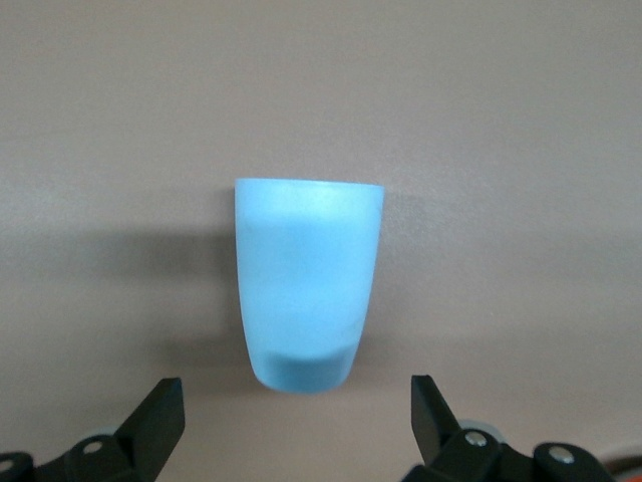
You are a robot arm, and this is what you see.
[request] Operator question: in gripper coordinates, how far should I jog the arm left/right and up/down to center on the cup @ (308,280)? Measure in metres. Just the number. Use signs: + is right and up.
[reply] 0.004, 0.040
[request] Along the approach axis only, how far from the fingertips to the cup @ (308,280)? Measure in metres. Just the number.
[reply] 0.021
